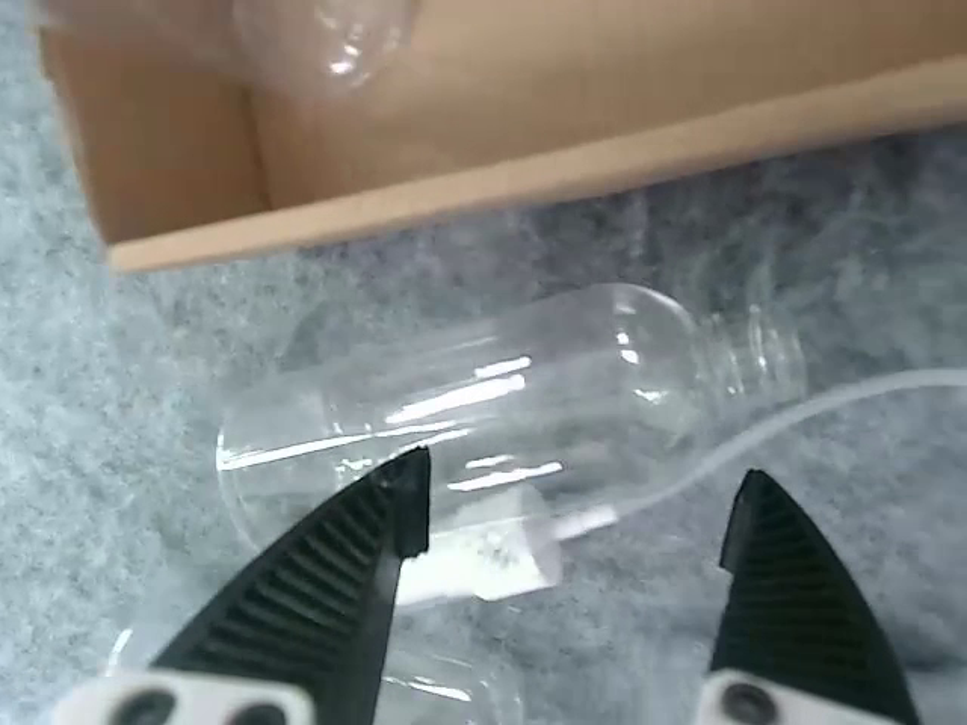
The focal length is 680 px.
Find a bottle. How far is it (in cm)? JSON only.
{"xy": [559, 408], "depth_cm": 15.8}
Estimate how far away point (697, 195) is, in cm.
14.3
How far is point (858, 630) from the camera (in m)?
0.093
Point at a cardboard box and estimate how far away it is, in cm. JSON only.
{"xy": [515, 101], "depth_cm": 14.7}
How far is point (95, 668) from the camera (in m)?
0.208
